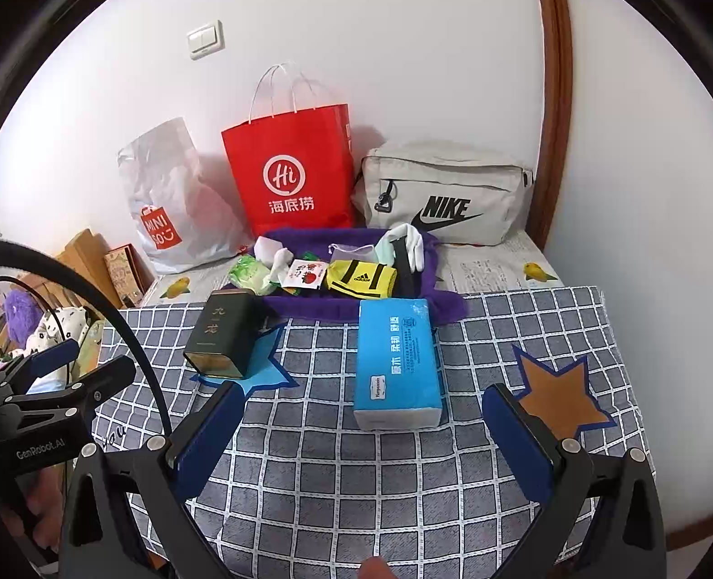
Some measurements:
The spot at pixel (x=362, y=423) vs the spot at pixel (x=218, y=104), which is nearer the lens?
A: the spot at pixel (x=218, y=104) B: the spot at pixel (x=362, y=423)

B

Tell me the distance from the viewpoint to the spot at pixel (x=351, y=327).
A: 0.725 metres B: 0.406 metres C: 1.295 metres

B

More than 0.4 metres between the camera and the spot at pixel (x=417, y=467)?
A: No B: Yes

A

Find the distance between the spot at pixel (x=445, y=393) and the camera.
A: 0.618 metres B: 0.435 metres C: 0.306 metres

C

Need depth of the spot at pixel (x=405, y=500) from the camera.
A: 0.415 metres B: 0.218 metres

B

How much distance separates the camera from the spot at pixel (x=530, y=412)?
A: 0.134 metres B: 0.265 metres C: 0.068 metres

B

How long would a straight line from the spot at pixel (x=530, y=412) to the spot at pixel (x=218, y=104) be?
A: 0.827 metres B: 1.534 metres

A

